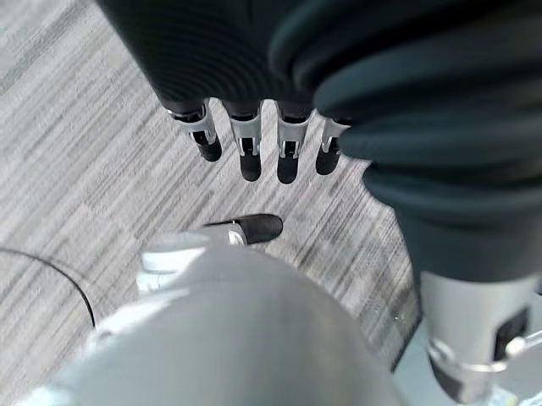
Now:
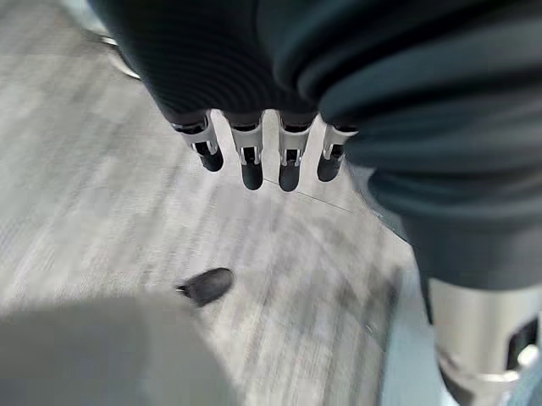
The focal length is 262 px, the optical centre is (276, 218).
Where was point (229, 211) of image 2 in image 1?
hidden
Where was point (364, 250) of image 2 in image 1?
hidden
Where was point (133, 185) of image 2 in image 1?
hidden
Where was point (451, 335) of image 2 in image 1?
on the gripper
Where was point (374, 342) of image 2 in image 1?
[396, 331]
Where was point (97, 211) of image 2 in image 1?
[172, 133]
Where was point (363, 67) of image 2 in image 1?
on the gripper
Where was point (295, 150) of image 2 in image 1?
on the gripper
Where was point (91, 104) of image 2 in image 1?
hidden
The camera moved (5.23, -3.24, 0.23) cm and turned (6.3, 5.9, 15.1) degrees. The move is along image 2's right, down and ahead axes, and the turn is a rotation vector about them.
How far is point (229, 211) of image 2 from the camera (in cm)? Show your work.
Same point in image 1: hidden, so can't triangulate
Depth ≈ 54.9 cm
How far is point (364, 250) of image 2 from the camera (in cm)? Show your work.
Same point in image 1: hidden, so can't triangulate
Depth ≈ 60.1 cm
